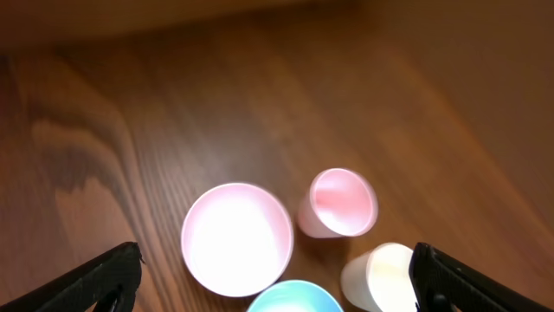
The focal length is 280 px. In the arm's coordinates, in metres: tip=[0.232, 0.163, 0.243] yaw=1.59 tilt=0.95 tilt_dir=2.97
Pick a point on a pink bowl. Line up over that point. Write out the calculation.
Pink bowl: pixel (236, 237)
Spot straight below the gripper: (217, 285)
Error right in the image ≈ 0.019 m
Error up in the image ≈ 0.054 m
Image right, in the arm's axes = (cos(yaw), sin(yaw)) = (cos(1.59), sin(1.59)) = (-0.019, 1.000)
Image up, in the arm's axes = (-sin(yaw), cos(yaw)) = (-1.000, -0.019)
Move = error right × image right + error up × image up = 0.019 × (-0.019, 1.000) + 0.054 × (-1.000, -0.019) = (-0.054, 0.018) m
Goal = tip + move = (0.232, 0.163) + (-0.054, 0.018) = (0.178, 0.181) m
Distance to move = √((-0.054)² + 0.018²) = 0.057 m
Lined up before the move (within 0.02 m)? 0.057 ≥ 0.02, so no
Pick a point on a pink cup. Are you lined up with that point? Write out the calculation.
Pink cup: pixel (340, 202)
Spot straight below the gripper: (217, 285)
Error right in the image ≈ 0.146 m
Error up in the image ≈ 0.100 m
Image right, in the arm's axes = (cos(yaw), sin(yaw)) = (cos(1.59), sin(1.59)) = (-0.019, 1.000)
Image up, in the arm's axes = (-sin(yaw), cos(yaw)) = (-1.000, -0.019)
Move = error right × image right + error up × image up = 0.146 × (-0.019, 1.000) + 0.100 × (-1.000, -0.019) = (-0.103, 0.144) m
Goal = tip + move = (0.232, 0.163) + (-0.103, 0.144) = (0.129, 0.307) m
Distance to move = √((-0.103)² + 0.144²) = 0.177 m
Lined up (within 0.02 m)? 0.177 ≥ 0.02, so no
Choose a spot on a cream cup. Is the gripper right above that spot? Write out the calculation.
Cream cup: pixel (381, 276)
Spot straight below the gripper: (217, 285)
Error right in the image ≈ 0.161 m
Error up in the image ≈ 0.009 m
Image right, in the arm's axes = (cos(yaw), sin(yaw)) = (cos(1.59), sin(1.59)) = (-0.019, 1.000)
Image up, in the arm's axes = (-sin(yaw), cos(yaw)) = (-1.000, -0.019)
Move = error right × image right + error up × image up = 0.161 × (-0.019, 1.000) + 0.009 × (-1.000, -0.019) = (-0.012, 0.161) m
Goal = tip + move = (0.232, 0.163) + (-0.012, 0.161) = (0.220, 0.324) m
Distance to move = √((-0.012)² + 0.161²) = 0.161 m
Lined up (within 0.02 m)? 0.161 ≥ 0.02, so no
